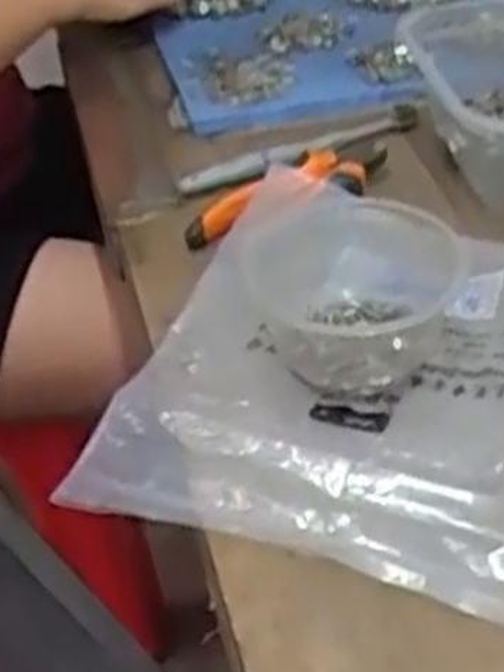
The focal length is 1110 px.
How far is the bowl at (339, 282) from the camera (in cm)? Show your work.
Endpoints: (238, 269), (466, 269)
Physical size ≈ 12.7 cm
Size in the image = 466 − 238 = 228 px
Distance from the camera = focal length × physical size ÷ size in the image = 1110 × 12.7 ÷ 228 = 61.8 cm
